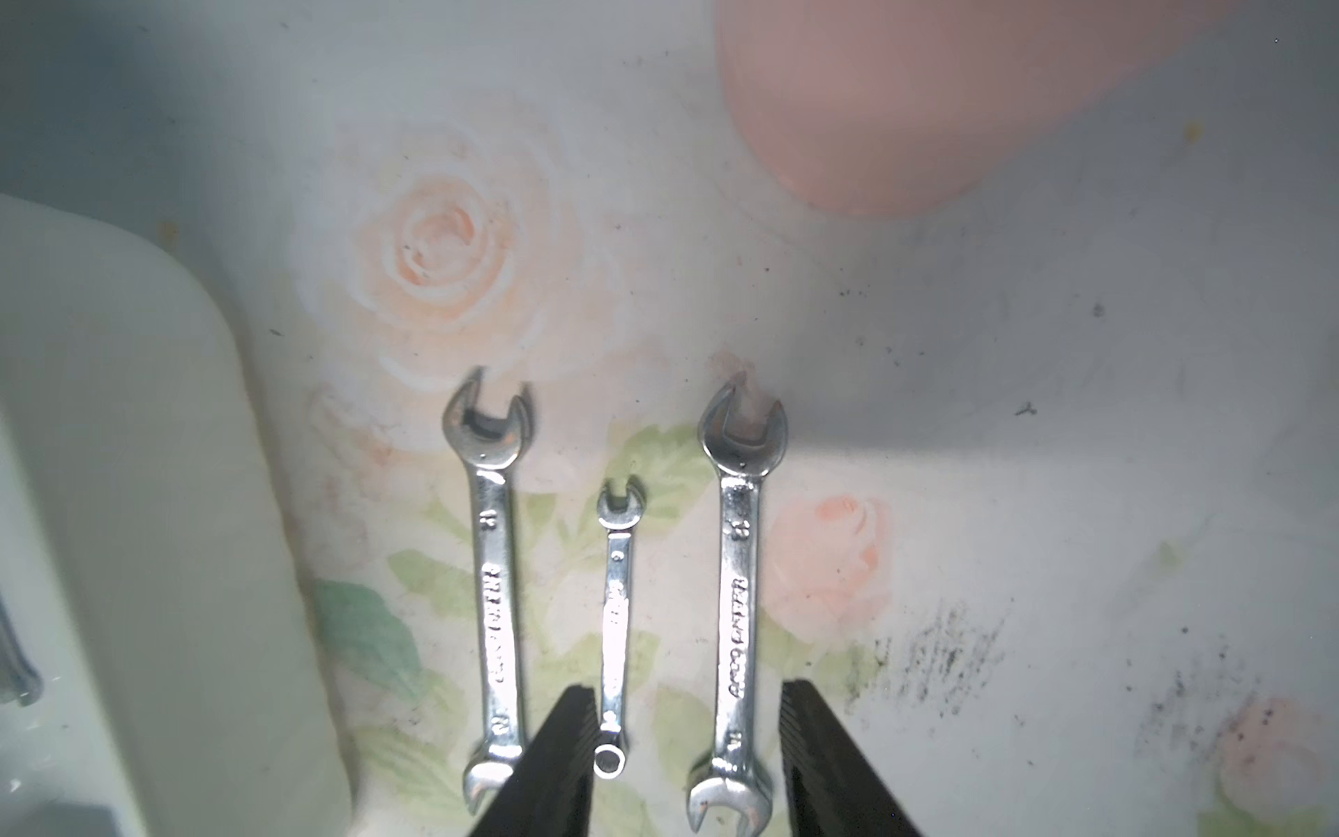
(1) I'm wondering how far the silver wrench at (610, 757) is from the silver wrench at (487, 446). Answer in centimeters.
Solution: 11.2
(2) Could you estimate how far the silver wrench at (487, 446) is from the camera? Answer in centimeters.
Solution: 14.7
